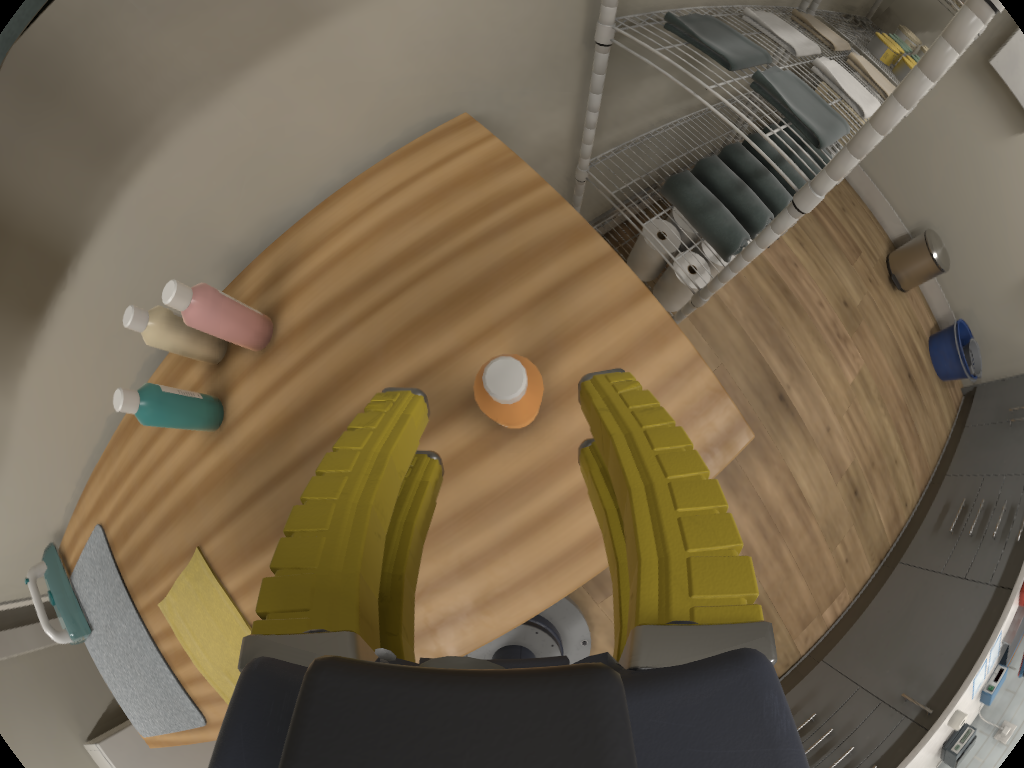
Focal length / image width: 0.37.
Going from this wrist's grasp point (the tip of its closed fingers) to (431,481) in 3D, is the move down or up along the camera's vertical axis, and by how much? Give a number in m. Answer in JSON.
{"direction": "down", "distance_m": 0.018}

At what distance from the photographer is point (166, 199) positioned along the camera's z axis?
10.81 inches

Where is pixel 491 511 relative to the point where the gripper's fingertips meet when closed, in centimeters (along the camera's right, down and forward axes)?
(-1.9, 11.2, 22.7)

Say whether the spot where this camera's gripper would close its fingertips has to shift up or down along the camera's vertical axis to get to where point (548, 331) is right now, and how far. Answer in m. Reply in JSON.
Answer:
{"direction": "up", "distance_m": 0.076}

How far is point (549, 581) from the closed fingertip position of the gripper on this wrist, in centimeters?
28.7

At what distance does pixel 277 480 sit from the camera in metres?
0.387

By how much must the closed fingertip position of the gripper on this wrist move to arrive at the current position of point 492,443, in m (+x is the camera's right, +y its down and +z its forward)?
(-0.018, 0.042, 0.237)

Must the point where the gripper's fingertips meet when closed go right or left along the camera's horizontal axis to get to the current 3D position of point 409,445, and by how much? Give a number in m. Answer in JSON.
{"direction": "left", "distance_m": 0.032}

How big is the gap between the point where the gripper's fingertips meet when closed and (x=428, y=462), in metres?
0.034

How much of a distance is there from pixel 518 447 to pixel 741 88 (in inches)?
56.37

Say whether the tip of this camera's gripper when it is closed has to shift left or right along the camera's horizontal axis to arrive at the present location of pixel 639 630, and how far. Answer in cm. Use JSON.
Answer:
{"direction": "right", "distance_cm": 2.2}

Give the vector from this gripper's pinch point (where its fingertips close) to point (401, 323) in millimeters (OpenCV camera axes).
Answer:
(-123, -89, 262)

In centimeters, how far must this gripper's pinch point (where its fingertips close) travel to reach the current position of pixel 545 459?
24.2

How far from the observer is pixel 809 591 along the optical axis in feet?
3.552

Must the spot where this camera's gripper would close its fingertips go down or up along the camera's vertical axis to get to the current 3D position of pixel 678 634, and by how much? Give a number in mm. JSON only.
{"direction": "down", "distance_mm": 19}

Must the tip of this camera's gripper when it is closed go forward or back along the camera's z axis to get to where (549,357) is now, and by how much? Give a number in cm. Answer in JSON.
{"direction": "forward", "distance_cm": 24.8}

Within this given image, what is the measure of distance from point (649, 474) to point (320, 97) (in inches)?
20.43

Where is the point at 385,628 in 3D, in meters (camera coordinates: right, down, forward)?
(-0.034, 0.065, 0.081)

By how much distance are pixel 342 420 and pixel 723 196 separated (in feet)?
2.933

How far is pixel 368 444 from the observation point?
0.350ft
